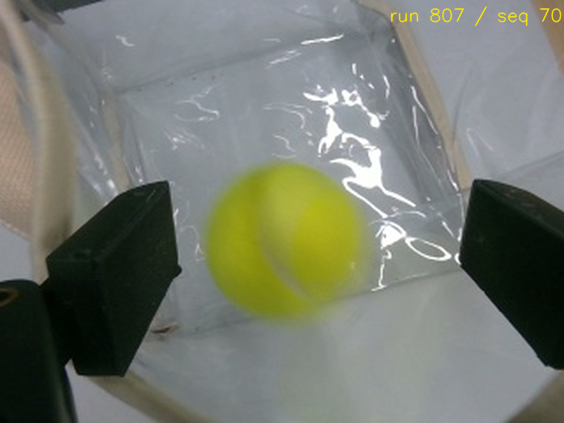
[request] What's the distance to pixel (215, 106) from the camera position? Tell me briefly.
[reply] Estimated at 11.9 inches.
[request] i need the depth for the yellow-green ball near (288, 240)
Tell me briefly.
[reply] Estimated at 10.9 inches.
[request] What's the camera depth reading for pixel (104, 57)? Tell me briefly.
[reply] 12.5 inches, roughly.
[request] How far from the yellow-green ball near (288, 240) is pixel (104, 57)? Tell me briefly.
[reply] Roughly 8.5 inches.
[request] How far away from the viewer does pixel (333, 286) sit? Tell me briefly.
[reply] About 10.6 inches from the camera.
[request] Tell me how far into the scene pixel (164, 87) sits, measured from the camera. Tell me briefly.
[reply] 12.1 inches or so.
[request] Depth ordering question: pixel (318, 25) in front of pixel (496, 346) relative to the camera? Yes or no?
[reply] No
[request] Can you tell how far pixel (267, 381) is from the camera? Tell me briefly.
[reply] 10.2 inches.
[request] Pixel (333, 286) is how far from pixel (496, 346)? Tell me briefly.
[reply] About 4.6 inches.
